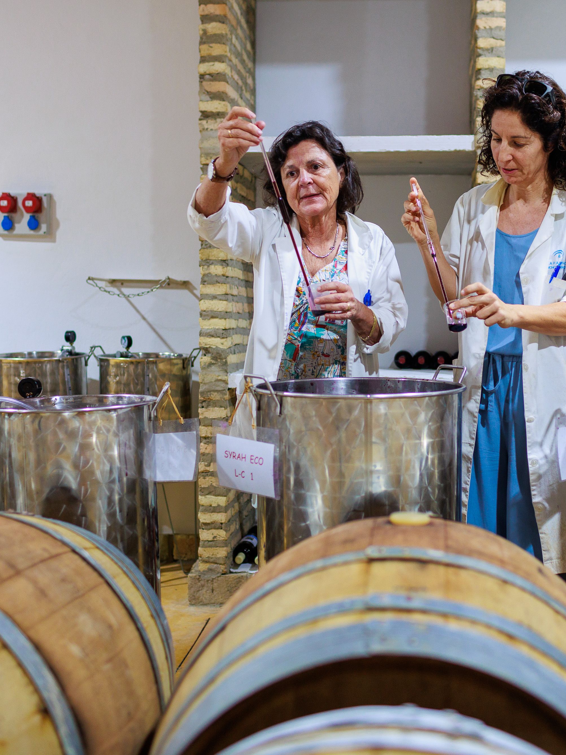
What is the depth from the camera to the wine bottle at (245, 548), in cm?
313.3
